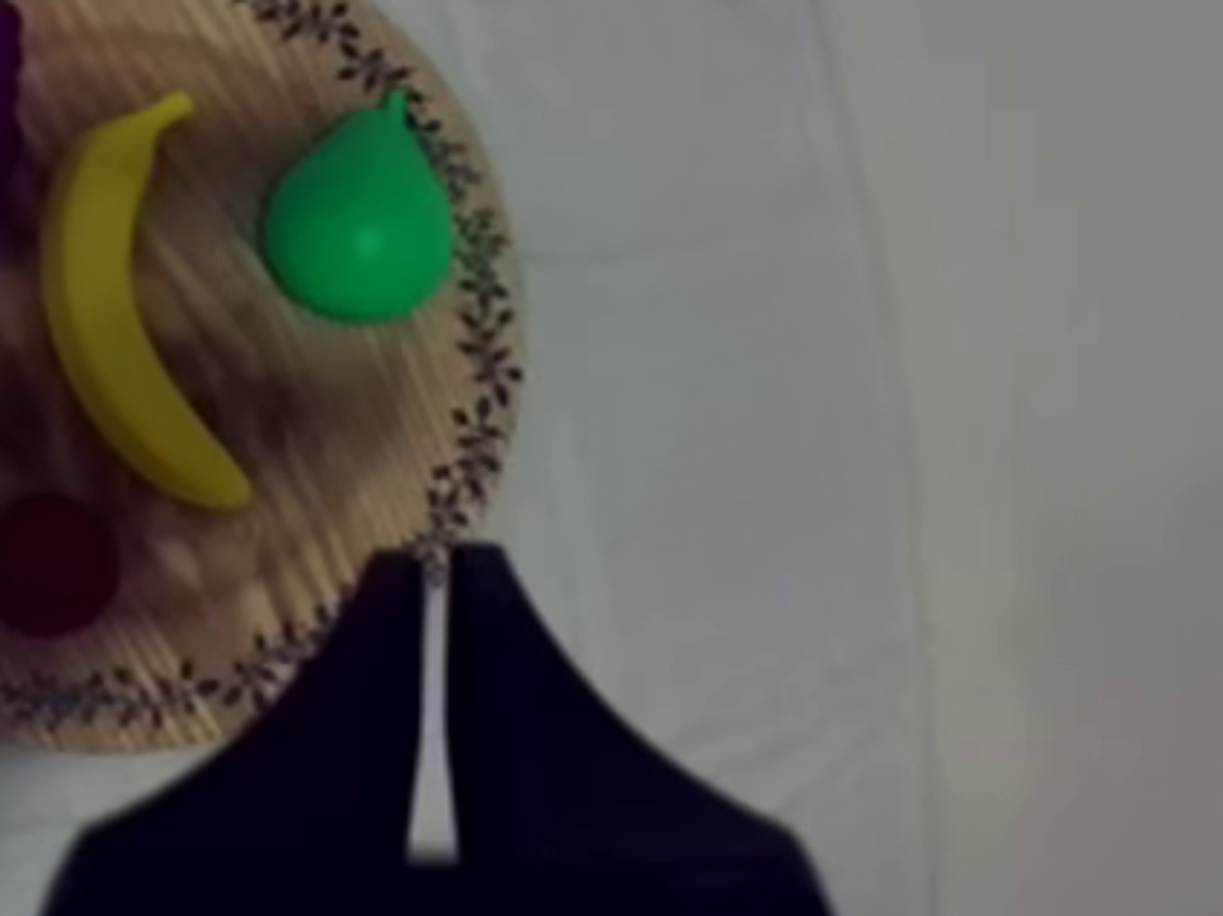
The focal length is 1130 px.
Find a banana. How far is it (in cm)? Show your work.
Pixel: (140, 411)
Edges: (106, 123), (161, 486)
Size in the image = sqrt((161 - 106)^2 + (486 - 123)^2) = 367 px
Physical size: about 12.3 cm
Distance from the camera = focal length * physical size / size in the image = 1130 * 12.3 / 367 = 37.9 cm
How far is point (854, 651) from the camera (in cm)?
51.2
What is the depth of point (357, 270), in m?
0.365
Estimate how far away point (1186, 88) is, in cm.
38.8
